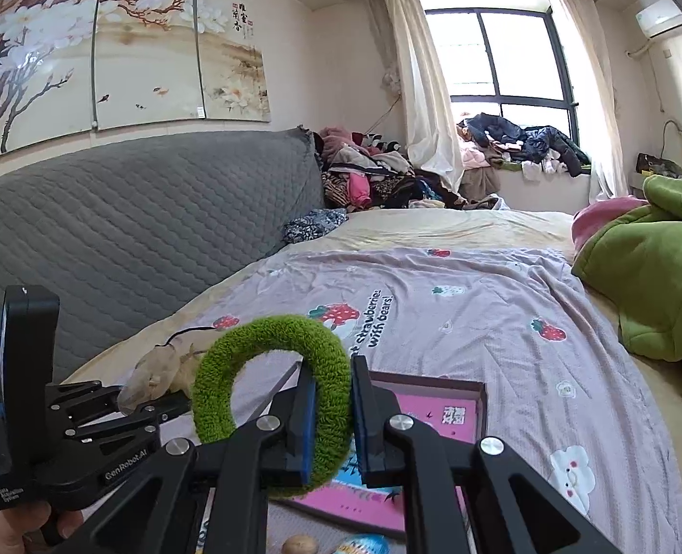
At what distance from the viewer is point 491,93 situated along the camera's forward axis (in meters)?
2.455

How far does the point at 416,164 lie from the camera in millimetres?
2133

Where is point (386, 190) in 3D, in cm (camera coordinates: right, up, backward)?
(29.6, 56.1, -184.7)

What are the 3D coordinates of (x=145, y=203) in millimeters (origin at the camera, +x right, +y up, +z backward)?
(-612, 240, -763)

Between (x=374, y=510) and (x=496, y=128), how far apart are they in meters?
3.141

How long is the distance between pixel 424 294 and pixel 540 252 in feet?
1.452

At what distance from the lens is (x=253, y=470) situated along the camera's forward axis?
5.5cm

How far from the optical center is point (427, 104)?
2.068 metres

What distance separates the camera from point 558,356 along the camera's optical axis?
0.384 m

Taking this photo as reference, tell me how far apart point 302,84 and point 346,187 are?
1.067 metres

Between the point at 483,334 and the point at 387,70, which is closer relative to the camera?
the point at 483,334

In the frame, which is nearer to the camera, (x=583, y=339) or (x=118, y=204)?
(x=583, y=339)

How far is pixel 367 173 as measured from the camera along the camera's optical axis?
6.155 ft

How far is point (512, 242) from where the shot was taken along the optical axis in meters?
0.923

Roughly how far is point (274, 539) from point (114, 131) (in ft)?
4.219

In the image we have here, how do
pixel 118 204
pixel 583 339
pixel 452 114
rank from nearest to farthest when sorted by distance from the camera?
pixel 583 339
pixel 118 204
pixel 452 114

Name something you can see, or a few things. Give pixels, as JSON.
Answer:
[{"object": "fuzzy green ring scrunchie", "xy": [223, 362]}]

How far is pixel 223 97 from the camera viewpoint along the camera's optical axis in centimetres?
128.9
